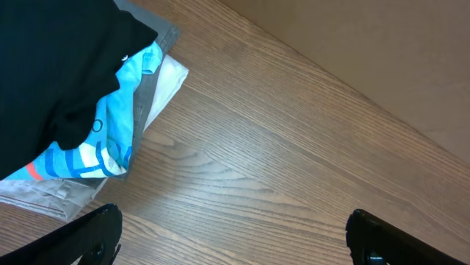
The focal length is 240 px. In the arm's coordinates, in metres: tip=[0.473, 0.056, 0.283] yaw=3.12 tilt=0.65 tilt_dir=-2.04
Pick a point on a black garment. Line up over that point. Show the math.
Black garment: at (69, 37)
Spot straight below the gripper: (176, 176)
Gap right in the image ≈ -0.113 m
Gap up in the image ≈ 0.137 m
Image right, in the arm's axes = (cos(yaw), sin(yaw)) = (cos(3.12), sin(3.12)) = (-1.000, 0.022)
Image up, in the arm's axes = (-sin(yaw), cos(yaw)) = (-0.022, -1.000)
Move = gap right * image right + gap up * image up = -0.113 * (-1.000, 0.022) + 0.137 * (-0.022, -1.000) = (0.110, -0.139) m
Target = tip + move = (0.473, 0.056) + (0.110, -0.139) = (0.583, -0.083) m
Length of the move = sqrt(0.110^2 + (-0.139)^2) = 0.177 m
Already lined up (within 0.02 m)? 0.177 >= 0.02, so no
